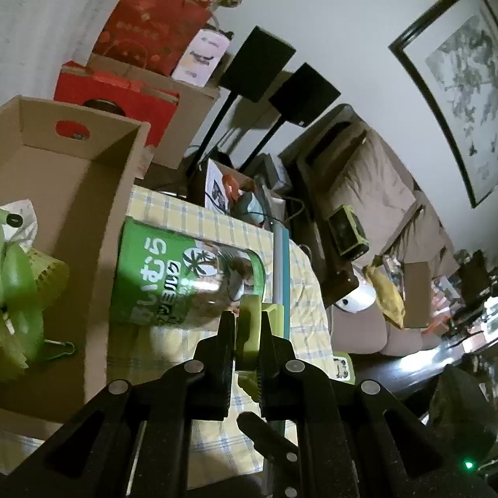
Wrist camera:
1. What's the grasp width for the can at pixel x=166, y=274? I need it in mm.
Around 84 millimetres across.
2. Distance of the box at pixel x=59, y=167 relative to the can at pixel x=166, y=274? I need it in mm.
Best guess: 264 millimetres.
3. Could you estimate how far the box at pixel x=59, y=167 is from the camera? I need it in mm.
265 millimetres, roughly.
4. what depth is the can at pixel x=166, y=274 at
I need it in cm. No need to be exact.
19 centimetres from the camera.
